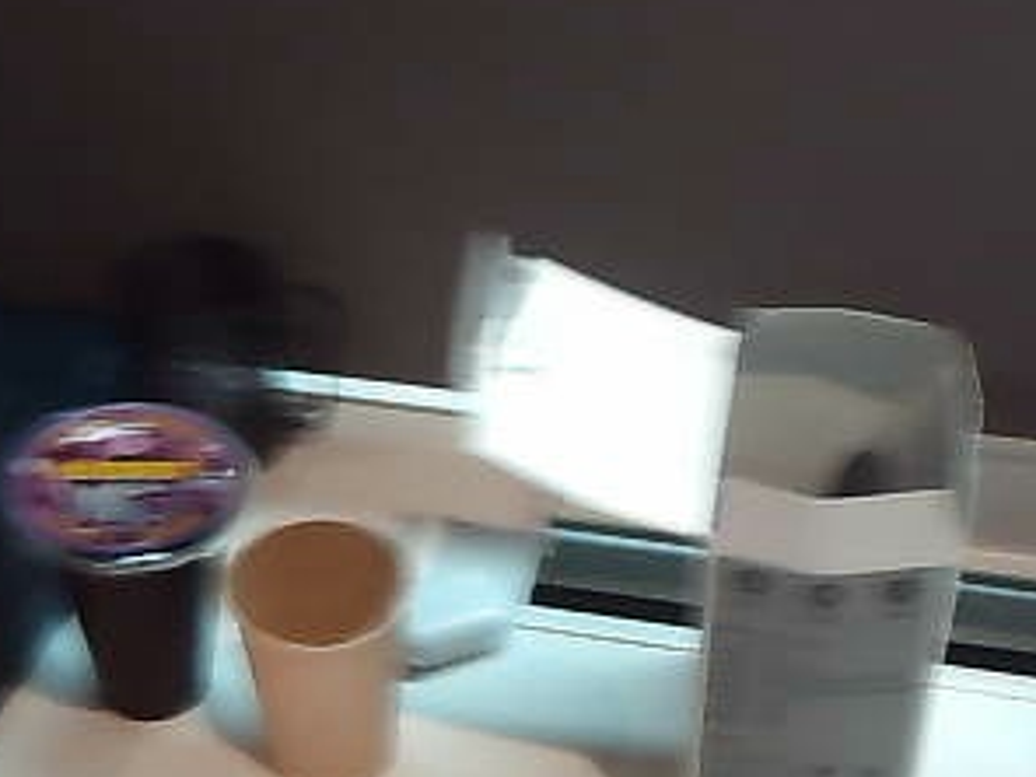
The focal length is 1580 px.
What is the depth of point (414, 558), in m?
0.757
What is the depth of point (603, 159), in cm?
70.8
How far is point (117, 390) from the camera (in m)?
0.725
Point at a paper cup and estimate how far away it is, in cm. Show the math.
Pixel: (313, 582)
Opposite edges: (250, 658), (400, 658)
Size in the image = 400 − 250 = 150 px
Real size ≈ 5.7 cm
Distance from the camera = focal length × real size / size in the image = 1580 × 5.7 / 150 = 60.0 cm
